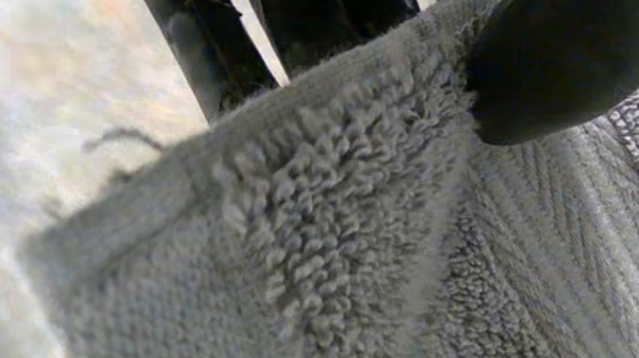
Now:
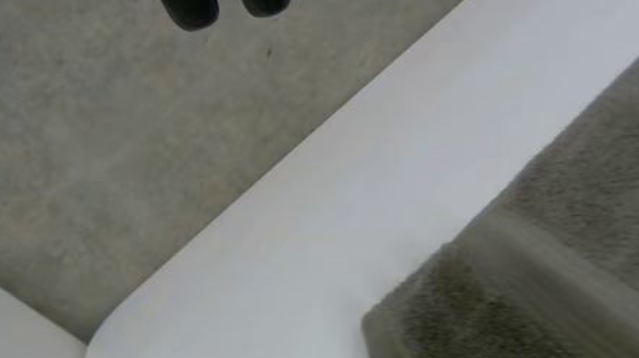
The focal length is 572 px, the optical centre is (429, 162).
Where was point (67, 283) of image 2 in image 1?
out of view
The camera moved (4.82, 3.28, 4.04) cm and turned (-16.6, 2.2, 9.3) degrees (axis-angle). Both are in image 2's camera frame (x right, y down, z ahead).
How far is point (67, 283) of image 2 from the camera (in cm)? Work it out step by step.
In image 1: out of view, so can't triangulate
Depth by eye ≈ 60.0 cm
